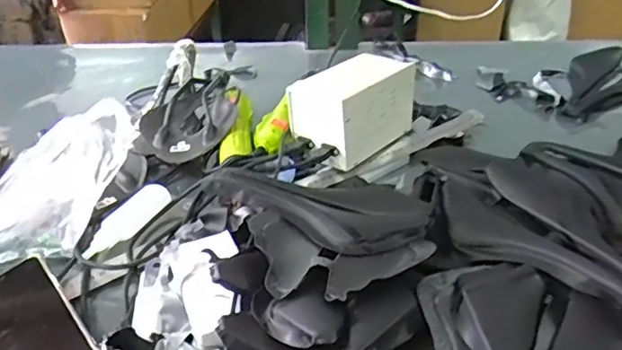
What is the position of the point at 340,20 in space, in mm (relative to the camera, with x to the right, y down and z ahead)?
(54, -287, 1042)

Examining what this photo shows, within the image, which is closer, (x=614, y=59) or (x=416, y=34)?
(x=614, y=59)

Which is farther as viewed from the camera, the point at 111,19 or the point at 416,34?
the point at 416,34

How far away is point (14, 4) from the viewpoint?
5.250 feet

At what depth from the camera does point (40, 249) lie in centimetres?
58.7

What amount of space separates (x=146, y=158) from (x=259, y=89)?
0.289 m

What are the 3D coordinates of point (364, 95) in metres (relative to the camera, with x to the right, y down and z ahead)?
(0.063, -0.094, 0.666)

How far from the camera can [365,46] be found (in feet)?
3.447

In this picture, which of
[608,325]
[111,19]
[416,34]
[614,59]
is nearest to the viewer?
[608,325]

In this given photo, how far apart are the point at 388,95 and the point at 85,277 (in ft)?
1.360

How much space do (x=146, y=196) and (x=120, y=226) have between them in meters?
0.044

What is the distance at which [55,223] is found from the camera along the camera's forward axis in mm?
597

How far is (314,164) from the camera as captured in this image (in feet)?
2.338

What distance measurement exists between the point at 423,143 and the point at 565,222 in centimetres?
25.4

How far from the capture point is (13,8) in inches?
63.03

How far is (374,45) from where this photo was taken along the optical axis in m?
1.038

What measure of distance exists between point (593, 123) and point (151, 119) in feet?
2.102

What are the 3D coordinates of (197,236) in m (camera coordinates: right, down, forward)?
(-0.121, 0.065, 0.599)

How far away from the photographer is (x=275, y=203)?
58.0cm

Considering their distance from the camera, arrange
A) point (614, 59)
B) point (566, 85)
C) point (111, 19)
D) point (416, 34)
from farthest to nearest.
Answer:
1. point (416, 34)
2. point (111, 19)
3. point (614, 59)
4. point (566, 85)

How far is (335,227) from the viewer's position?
0.538 m

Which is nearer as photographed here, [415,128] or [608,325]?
[608,325]

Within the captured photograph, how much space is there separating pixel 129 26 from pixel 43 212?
4.629 feet
